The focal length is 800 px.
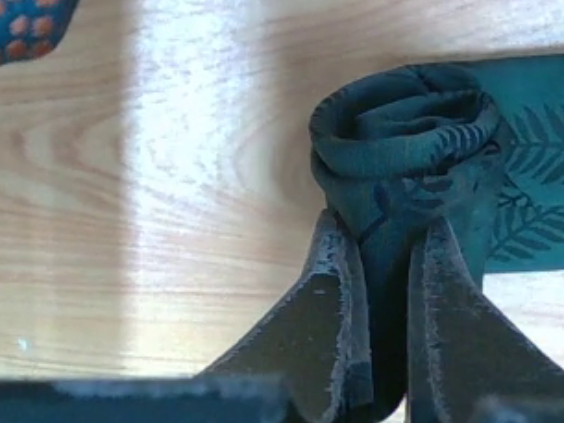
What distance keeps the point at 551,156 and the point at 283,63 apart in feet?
0.194

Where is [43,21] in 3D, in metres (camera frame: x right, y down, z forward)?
(-0.017, -0.014, 0.058)

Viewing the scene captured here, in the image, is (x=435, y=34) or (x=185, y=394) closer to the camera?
(x=185, y=394)

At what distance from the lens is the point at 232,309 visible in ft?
0.625

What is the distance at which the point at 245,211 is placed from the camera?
18.0cm

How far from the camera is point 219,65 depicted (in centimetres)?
16.6

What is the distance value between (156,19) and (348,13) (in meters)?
0.039

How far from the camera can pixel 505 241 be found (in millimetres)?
174

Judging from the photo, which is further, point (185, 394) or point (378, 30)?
point (378, 30)

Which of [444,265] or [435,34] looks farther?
[435,34]

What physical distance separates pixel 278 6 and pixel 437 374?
0.101 metres

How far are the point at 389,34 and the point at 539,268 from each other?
0.212 feet

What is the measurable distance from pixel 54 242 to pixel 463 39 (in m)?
0.099

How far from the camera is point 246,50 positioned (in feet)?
0.540

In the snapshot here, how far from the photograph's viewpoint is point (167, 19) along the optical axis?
0.535 ft

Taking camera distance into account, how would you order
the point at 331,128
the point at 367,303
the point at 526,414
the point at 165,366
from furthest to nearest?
the point at 165,366 > the point at 331,128 > the point at 367,303 > the point at 526,414

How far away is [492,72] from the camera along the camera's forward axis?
0.523 feet

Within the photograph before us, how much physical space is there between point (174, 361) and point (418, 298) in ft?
0.353

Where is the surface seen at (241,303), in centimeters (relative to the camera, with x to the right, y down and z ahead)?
(-0.9, 2.1, 19.0)

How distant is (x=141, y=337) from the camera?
0.195 m

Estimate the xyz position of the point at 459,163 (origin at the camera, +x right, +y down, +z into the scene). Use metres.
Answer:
(0.030, -0.008, 0.132)

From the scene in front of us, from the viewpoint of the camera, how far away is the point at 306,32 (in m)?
0.162

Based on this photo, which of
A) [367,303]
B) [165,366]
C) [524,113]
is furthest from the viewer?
[165,366]
